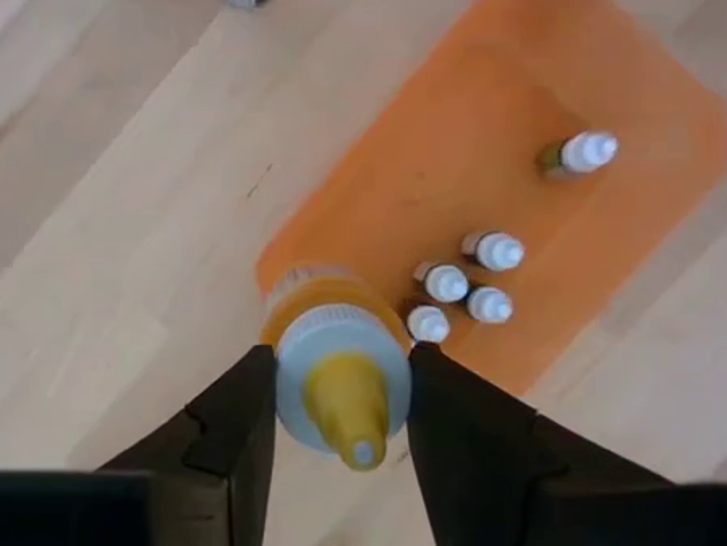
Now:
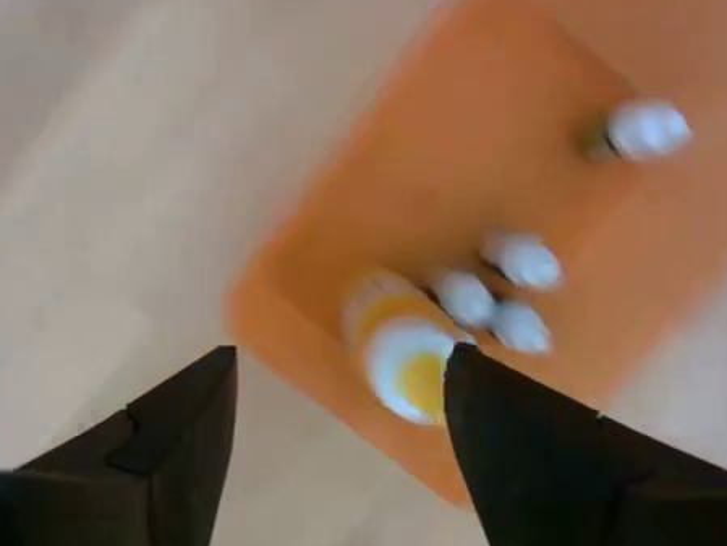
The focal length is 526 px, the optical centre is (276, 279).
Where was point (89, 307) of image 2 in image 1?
[116, 319]
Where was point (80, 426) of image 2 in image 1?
[106, 425]
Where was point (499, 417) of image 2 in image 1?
on the gripper
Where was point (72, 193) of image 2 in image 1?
[103, 224]
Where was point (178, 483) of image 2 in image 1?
on the gripper
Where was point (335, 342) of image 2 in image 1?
hidden
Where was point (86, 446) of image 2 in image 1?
on the gripper
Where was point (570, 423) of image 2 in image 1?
on the gripper
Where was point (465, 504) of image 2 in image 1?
on the gripper
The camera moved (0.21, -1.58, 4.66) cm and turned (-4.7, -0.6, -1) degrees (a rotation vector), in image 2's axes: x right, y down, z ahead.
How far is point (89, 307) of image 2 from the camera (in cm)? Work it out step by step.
In image 1: (116, 319)
Lens distortion: small
Without the rotation = (116, 319) rotated by (4.7, 0.6, 1) degrees = (122, 273)
Parallax in y = 273 - 307 = -34 px
Pixels from centre = 273 - 279 = -6 px
Depth = (focal length · move down - pixels from centre · move ahead) / parallax = (526 · (-1.58) - (-6) · 4.66) / (-34) = (-831.08 - (-27.96)) / (-34) = -803.12 / (-34) = 23.6 cm
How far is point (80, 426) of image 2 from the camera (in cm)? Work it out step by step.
In image 1: (106, 425)
Lens distortion: small
Without the rotation = (106, 425) rotated by (4.7, 0.6, 1) degrees = (113, 376)
Parallax in y = 376 - 426 = -50 px
Pixels from centre = 376 - 279 = 97 px
Depth = (focal length · move down - pixels from centre · move ahead) / parallax = (526 · (-1.58) - 97 · 4.66) / (-50) = (-831.08 - 452.02) / (-50) = -1283.1 / (-50) = 25.7 cm
